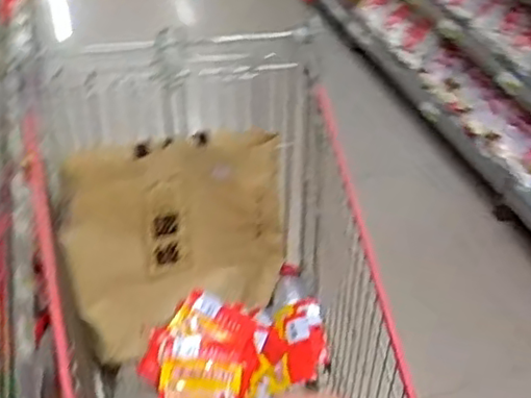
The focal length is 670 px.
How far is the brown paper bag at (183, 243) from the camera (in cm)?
113.3
